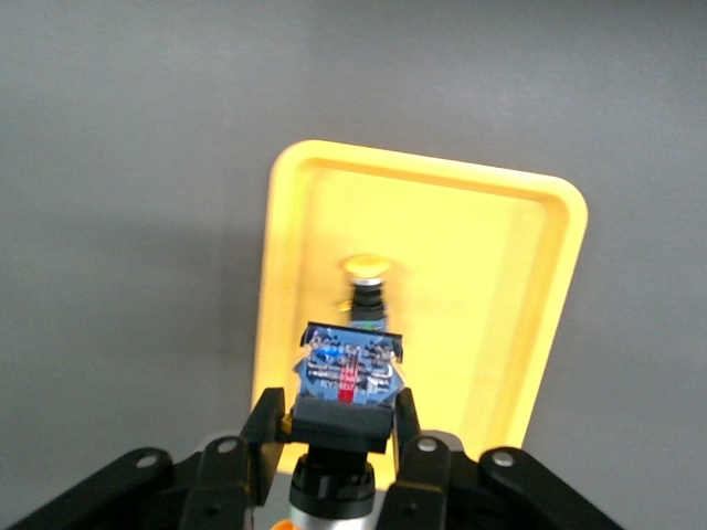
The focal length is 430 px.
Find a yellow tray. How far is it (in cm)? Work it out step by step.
Location: (479, 240)
Endpoints: (262, 275), (555, 324)
Size in pixels = sqrt((555 - 262)**2 + (324 - 275)**2) = 297 px
Physical size ~ 26.5 cm
Distance from the camera = focal length * physical size / size in pixels = 430 * 26.5 / 297 = 38.4 cm
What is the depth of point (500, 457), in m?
0.107
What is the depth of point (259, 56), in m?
0.365
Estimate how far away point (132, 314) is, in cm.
43.9
